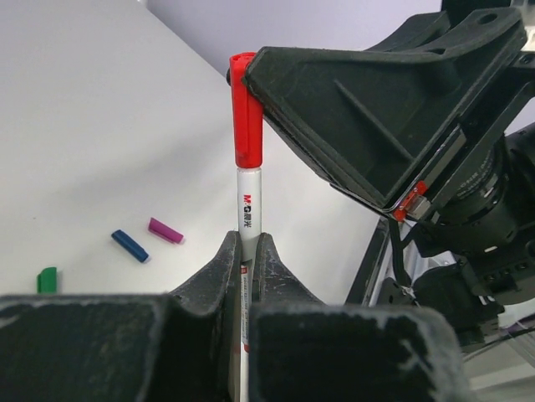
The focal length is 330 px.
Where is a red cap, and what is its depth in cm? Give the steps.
Position in the image: (247, 112)
Edges: (243, 53), (251, 167)
Size in pixels = sqrt((251 - 243)^2 + (167 - 53)^2) = 114 px
True size ≈ 4.1 cm
Depth = focal length * true size / size in pixels = 330 * 4.1 / 114 = 11.9 cm
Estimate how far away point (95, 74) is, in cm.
47.9
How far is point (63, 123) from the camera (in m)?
0.394
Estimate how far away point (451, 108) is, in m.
0.136
